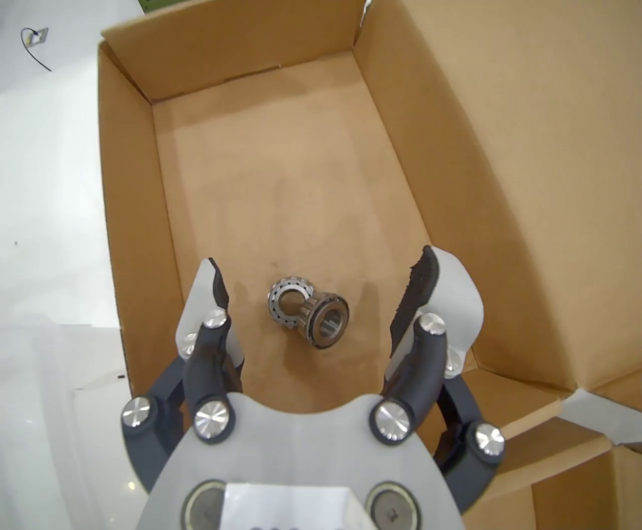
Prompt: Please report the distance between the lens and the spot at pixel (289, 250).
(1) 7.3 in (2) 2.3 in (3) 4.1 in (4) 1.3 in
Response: 1

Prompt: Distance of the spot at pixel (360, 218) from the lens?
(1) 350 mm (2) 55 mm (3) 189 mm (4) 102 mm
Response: 3

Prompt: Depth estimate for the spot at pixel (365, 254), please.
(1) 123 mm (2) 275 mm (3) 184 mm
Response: 3

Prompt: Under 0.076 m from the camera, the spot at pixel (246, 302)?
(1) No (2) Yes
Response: 1

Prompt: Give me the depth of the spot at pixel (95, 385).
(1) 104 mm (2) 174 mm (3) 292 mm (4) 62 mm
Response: 2

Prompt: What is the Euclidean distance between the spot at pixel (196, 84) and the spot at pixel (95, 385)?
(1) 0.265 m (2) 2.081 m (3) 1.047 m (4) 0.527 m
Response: 1

